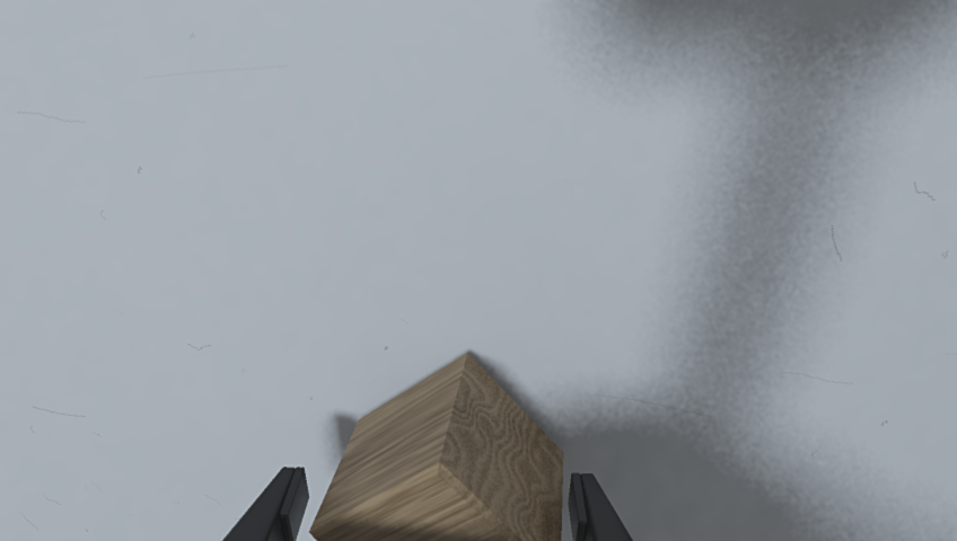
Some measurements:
In the wrist camera image, pointing straight at the cube at pixel [446, 468] requires the gripper to move up.
In this image, the spot at [813, 247] sits on the gripper's right.
Distance from the claw tips to the spot at [712, 249] is estimated at 8 cm.
To line the gripper up with the spot at [31, 479], it needs to move 14 cm to the left.
